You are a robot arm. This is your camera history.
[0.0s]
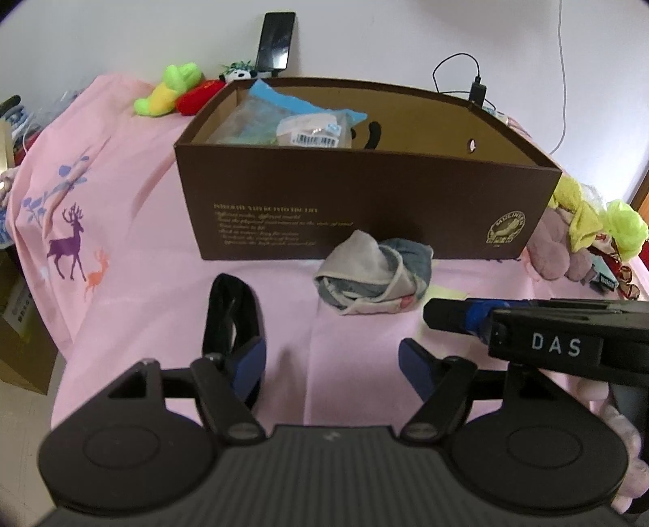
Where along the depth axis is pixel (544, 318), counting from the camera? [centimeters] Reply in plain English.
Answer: It's about 8.3 cm away.
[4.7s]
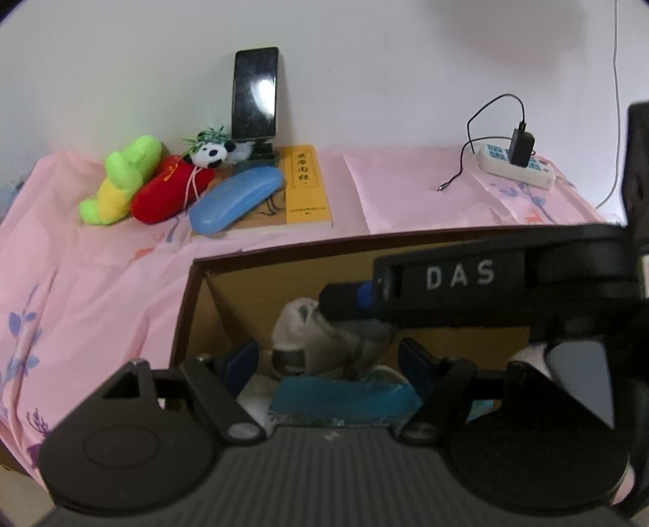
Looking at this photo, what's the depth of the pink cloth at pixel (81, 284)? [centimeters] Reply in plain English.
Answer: 28.4 cm or so.
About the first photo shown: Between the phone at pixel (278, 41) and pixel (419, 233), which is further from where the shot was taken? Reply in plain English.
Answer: Farther: the phone at pixel (278, 41)
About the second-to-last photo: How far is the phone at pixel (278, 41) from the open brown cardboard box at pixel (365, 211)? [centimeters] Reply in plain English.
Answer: Around 56.6 cm.
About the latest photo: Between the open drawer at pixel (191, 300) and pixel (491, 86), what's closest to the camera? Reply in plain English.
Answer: The open drawer at pixel (191, 300) is closer to the camera.
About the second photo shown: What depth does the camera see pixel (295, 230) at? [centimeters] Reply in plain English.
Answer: About 35.5 cm from the camera.
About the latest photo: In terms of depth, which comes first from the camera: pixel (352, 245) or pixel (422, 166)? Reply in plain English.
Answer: Pixel (352, 245) is closer.
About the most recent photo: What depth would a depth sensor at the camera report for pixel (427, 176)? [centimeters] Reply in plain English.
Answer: It's roughly 47.0 cm from the lens.
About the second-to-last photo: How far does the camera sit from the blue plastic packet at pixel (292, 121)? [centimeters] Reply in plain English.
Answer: Looks like 20.8 cm.
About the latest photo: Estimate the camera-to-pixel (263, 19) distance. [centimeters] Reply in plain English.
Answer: Somewhere near 34.3 cm.
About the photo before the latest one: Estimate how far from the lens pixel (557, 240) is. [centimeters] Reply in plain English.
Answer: Roughly 26.8 cm.
